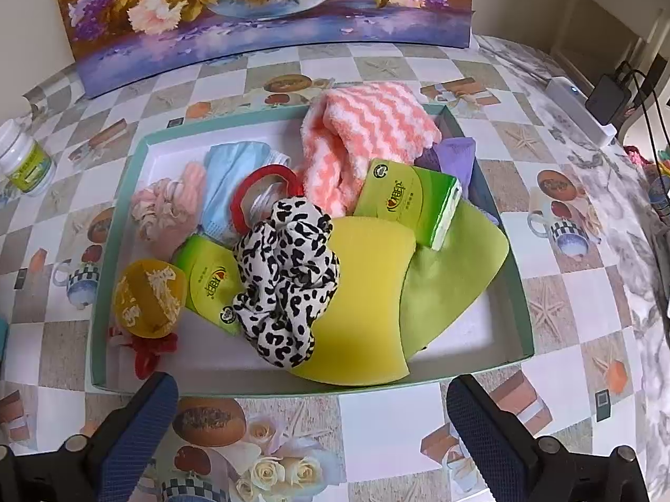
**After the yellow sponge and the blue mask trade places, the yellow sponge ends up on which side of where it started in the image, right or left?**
left

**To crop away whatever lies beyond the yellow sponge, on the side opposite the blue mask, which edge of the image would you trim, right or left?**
right

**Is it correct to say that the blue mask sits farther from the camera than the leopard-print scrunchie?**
yes

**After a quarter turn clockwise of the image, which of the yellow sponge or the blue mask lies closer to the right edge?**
the blue mask

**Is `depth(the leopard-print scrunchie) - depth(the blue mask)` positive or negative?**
negative

